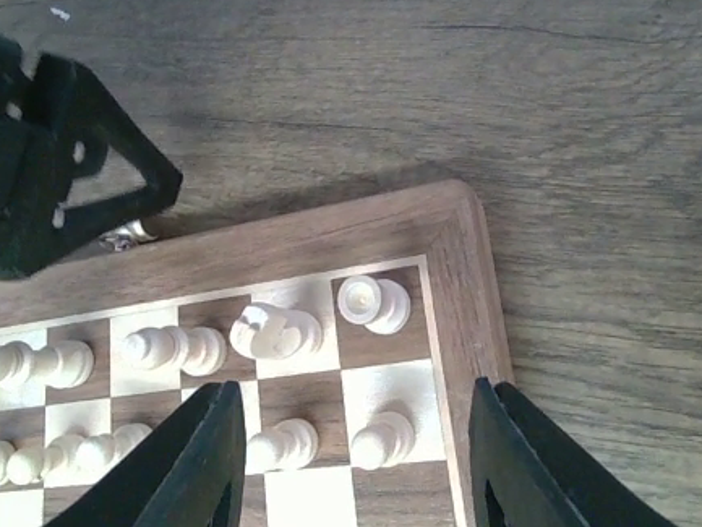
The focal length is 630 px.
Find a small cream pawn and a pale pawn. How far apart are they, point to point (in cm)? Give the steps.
Small cream pawn: at (386, 440), depth ≈ 18.6 cm
Pale pawn: at (195, 351), depth ≈ 21.6 cm
Gap in the image plane ≈ 6.6 cm
Depth gap = 21.6 − 18.6 = 3.0 cm
Distance = √(gap in the image plane² + depth gap²) = √(6.6² + 3.0²) = 7.2 cm
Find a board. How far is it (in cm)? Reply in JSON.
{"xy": [386, 524], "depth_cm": 19.1}
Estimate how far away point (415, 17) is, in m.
0.259
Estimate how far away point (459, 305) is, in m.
0.200
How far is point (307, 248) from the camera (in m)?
0.223
